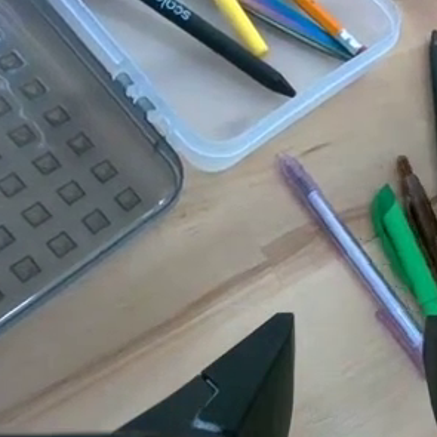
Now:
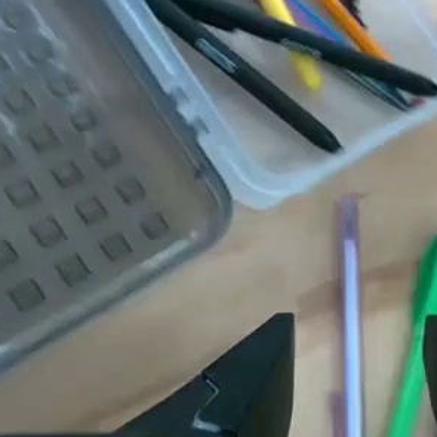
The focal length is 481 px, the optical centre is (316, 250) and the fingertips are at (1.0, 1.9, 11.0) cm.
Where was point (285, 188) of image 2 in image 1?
[239, 149]
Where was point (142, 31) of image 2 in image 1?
[86, 28]
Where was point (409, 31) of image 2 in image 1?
out of view
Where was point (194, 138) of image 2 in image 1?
[145, 117]
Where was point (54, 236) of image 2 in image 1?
[41, 217]
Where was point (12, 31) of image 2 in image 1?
out of view
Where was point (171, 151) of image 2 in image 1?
[131, 131]
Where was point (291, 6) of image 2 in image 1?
out of view
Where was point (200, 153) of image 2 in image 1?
[152, 129]
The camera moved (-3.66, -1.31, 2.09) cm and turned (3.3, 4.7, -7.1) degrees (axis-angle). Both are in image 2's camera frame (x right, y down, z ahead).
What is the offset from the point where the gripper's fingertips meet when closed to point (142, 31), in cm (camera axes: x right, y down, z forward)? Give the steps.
Match in image 1: (86, 28)
Lens distortion: small
Corrected for the turn = (86, 28) rotated by (-3.3, -4.7, 7.1) degrees = (71, 23)
Parallax in x = 71 - 142 = -71 px
Pixels from centre = 71 - 316 = -245 px
Depth = (focal length × move right - pixels from centre × move ahead) / parallax = (481 × (-3.66) - (-245) × 2.09) / (-71) = (-1760.46 - (-512.05)) / (-71) = -1248.41 / (-71) = 17.6 cm
Right of the camera = (x - centre x) × depth / focal length = (142 - 316) × 17.6 / 481 = -6.4 cm
Down from the camera = (y - centre y) × depth / focal length = (31 - 250) × 17.6 / 481 = -8.0 cm
Offset = (right, down, depth) - fingertips = (-6.4, -8.0, 17.6) - (1.0, 1.9, 11.0) = (-7.4, -9.9, 6.6) cm
Between the fingers? no
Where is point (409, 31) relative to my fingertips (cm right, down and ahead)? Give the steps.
Match in image 1: out of view, so can't triangulate
Depth by eye ≈ 24.0 cm
Right of the camera = (x - centre x) × depth / focal length = (409 - 316) × 24.0 / 481 = 4.6 cm
Down from the camera = (y - centre y) × depth / focal length = (31 - 250) × 24.0 / 481 = -10.9 cm
Offset = (right, down, depth) - fingertips = (4.6, -10.9, 24.0) - (1.0, 1.9, 11.0) = (3.6, -12.8, 13.0) cm
Between the fingers? no
